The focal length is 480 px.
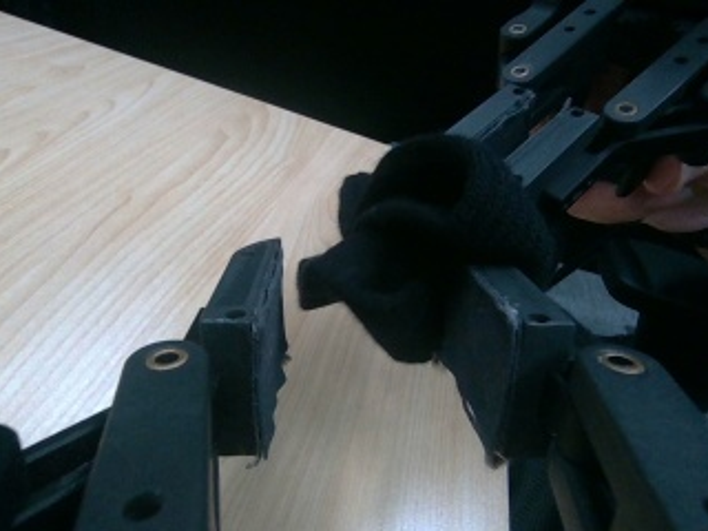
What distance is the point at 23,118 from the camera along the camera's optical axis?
1.137 feet

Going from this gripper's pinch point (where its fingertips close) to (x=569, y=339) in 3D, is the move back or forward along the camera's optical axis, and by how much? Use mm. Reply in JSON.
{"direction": "back", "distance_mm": 40}

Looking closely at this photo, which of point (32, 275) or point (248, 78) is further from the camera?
point (248, 78)

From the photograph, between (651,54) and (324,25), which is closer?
(651,54)

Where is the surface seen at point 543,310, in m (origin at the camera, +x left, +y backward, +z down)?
(-0.029, -0.077, 0.007)

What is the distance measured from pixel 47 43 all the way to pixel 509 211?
1.805ft

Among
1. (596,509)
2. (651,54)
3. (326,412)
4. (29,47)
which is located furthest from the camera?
(29,47)

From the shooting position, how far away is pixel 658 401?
6.3 cm

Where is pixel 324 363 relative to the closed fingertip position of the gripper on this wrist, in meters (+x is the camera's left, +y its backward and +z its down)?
(0.017, -0.133, 0.043)

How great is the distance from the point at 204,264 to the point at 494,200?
223 millimetres

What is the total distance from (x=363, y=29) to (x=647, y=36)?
1.532 feet

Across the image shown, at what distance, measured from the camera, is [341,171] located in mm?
420

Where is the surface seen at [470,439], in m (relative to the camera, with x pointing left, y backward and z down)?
(-0.056, -0.237, 0.084)

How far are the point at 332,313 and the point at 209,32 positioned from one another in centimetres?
46.4

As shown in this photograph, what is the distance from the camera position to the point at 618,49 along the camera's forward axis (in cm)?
15.5

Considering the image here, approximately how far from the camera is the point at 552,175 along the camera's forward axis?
0.12m

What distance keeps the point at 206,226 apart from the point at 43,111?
0.611 ft

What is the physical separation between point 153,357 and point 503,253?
6.4 centimetres

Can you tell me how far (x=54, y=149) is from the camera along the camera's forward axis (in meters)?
0.33

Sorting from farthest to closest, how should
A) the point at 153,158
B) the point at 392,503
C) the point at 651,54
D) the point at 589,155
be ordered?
the point at 153,158 > the point at 392,503 > the point at 651,54 > the point at 589,155

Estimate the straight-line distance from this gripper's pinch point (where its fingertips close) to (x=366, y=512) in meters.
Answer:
0.12

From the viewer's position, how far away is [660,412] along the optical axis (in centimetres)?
6.1

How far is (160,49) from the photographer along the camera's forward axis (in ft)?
1.95

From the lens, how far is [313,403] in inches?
8.94

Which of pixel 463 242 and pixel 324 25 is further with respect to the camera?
pixel 324 25

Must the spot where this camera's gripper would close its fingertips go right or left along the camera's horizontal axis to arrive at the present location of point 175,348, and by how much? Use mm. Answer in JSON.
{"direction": "left", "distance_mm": 29}

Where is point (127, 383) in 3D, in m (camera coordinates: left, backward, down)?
(0.031, -0.063, 0.016)
